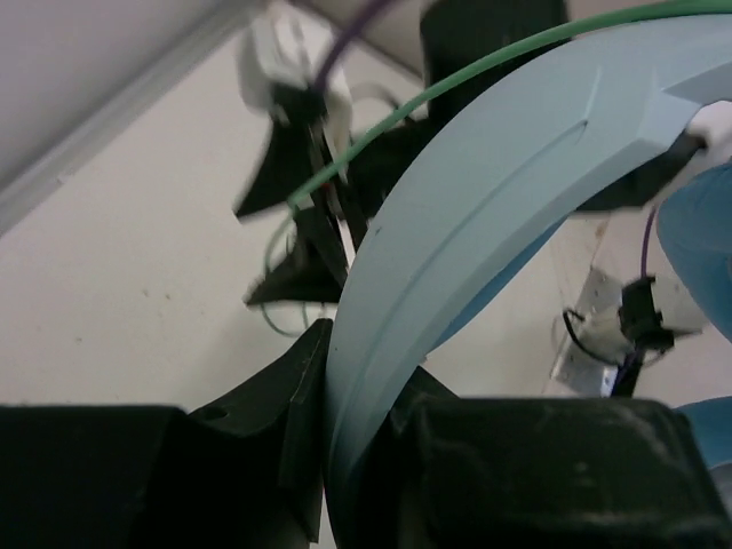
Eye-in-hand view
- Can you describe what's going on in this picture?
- A curved light blue object that looks like a pair of headphones is seen very close up, with dark gripper fingers along the bottom edge. Behind it is a blurry pale surface with black and white equipment, some of it with purple cables. A green strand also arcs across the top of the view.
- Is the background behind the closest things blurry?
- Yes, it's blurry.
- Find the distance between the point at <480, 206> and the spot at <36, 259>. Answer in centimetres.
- The spot at <36, 259> lies at a distance from the point at <480, 206> of about 63 centimeters.
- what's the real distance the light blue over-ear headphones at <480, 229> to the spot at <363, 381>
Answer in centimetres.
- Between the light blue over-ear headphones at <480, 229> and the spot at <363, 381>, the distance is 4 centimeters.
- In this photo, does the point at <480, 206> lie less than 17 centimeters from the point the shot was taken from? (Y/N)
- Y
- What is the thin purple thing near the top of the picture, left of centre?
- It looks like a purple cable.
